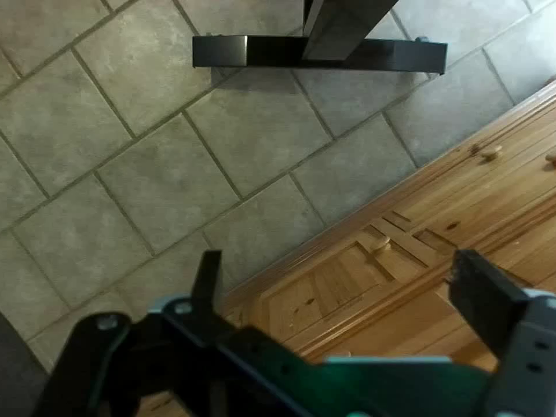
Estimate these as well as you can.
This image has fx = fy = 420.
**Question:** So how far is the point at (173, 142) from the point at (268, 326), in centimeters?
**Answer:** 57.3

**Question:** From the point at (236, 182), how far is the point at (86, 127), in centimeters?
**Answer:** 42.6

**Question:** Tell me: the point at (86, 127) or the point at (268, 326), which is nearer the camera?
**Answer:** point at (268, 326)

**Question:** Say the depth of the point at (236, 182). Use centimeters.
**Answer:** 114.1

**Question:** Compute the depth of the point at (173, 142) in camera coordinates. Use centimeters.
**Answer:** 112.4

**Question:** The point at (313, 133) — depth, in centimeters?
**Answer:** 111.8

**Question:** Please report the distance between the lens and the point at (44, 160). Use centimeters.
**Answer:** 112.8

